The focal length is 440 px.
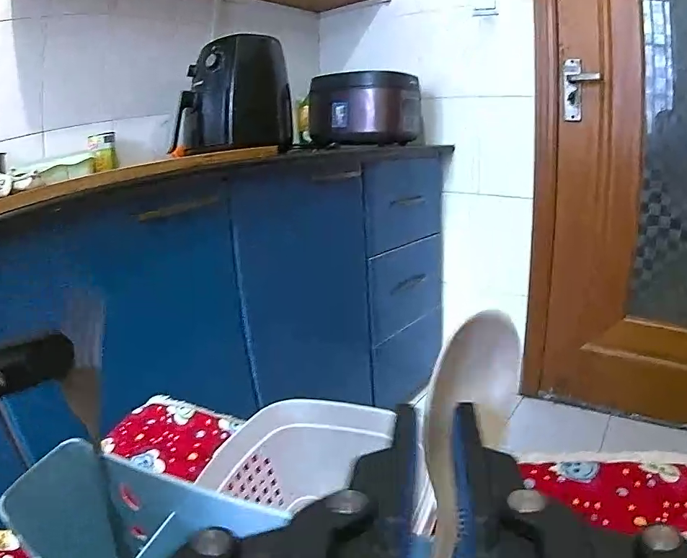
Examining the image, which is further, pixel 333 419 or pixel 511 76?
pixel 511 76

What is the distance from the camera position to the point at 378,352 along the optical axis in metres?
1.181

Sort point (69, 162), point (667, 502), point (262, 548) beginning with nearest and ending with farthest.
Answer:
point (262, 548) → point (667, 502) → point (69, 162)

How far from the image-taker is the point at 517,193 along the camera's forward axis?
1188 millimetres

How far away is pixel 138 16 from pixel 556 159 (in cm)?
122.0

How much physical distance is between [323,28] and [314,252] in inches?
39.71

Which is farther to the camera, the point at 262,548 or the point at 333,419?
the point at 333,419

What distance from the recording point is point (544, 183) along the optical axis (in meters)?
1.120

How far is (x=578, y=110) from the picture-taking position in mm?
1002

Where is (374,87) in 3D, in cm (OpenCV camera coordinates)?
(6.3, -49.4, 106.8)

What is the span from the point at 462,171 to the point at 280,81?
0.615 meters

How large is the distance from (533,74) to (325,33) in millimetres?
789

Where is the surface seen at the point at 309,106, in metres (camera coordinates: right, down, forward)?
(-0.111, -0.487, 1.191)

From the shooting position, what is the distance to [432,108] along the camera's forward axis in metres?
1.286

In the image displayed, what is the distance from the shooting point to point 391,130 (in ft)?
3.649

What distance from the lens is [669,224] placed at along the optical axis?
0.925 m

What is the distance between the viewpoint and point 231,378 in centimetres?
79.9

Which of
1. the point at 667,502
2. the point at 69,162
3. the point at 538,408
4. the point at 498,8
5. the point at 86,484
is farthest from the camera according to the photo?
the point at 538,408

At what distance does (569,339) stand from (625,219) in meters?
0.405

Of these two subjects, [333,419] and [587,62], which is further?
[587,62]

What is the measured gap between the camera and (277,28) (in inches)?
52.05

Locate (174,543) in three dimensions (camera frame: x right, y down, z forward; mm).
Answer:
(-77, 108, 154)

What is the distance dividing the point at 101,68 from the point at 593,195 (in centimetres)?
134.6
